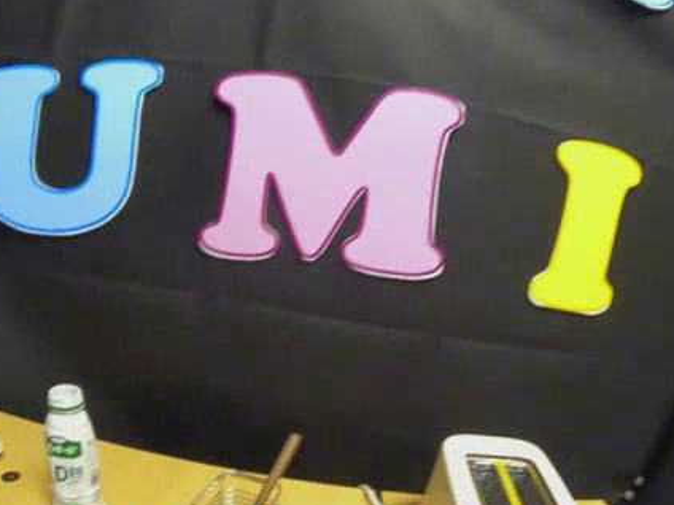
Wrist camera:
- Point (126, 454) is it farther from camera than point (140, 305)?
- No.
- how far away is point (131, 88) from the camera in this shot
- Around 72.7 cm.
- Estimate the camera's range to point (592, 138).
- Around 76.3 cm.
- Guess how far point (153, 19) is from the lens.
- Around 72.4 cm.
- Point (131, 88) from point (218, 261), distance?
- Around 34.9 cm.
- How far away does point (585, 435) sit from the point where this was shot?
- Around 81.2 cm.
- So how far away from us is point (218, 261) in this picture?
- Around 76.2 cm.
